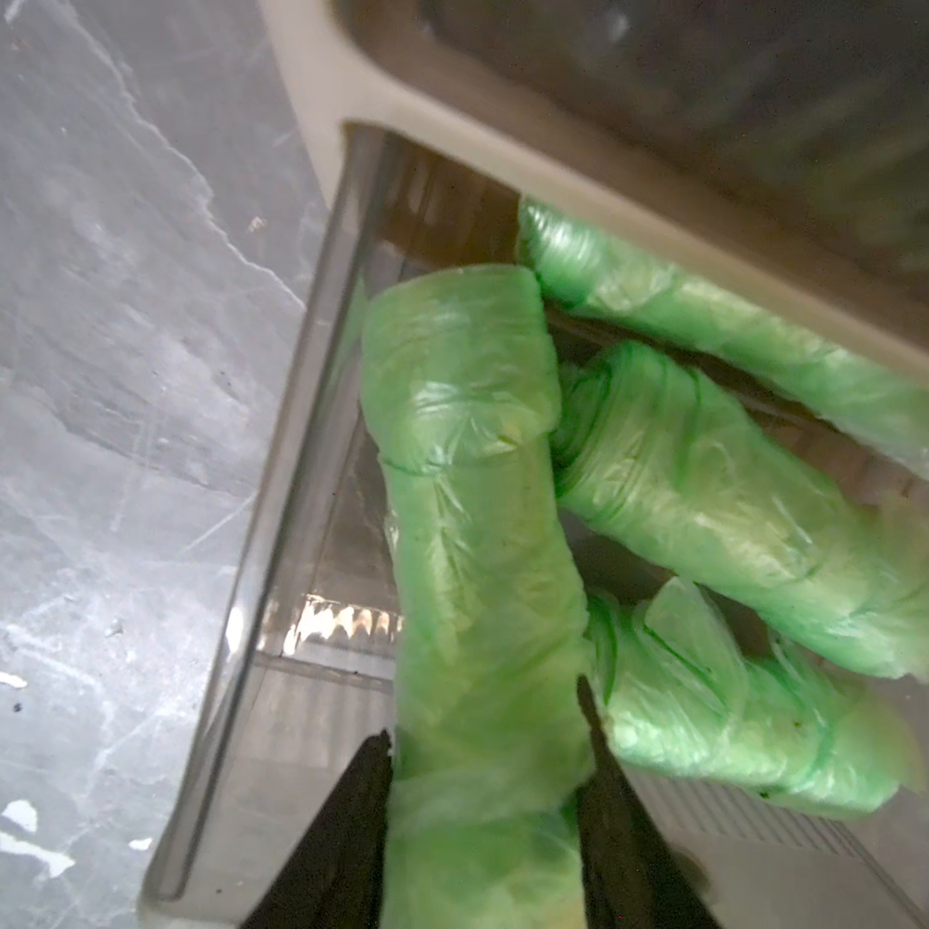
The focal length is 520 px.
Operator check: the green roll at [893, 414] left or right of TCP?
Right!
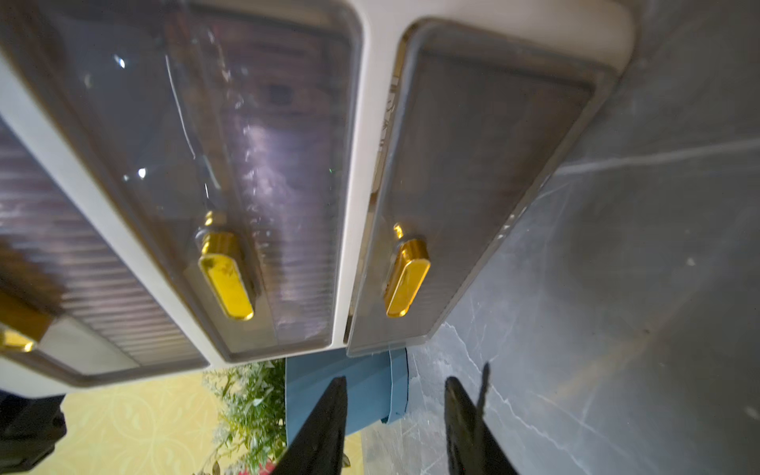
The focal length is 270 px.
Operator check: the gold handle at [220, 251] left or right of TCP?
Left!
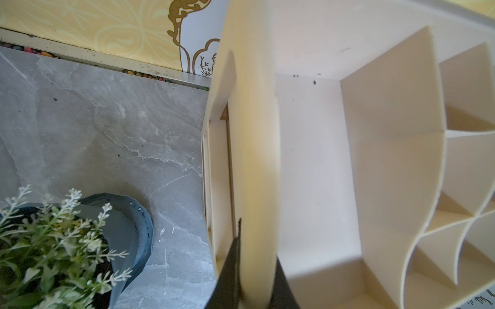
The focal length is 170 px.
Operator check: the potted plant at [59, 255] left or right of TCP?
Left!
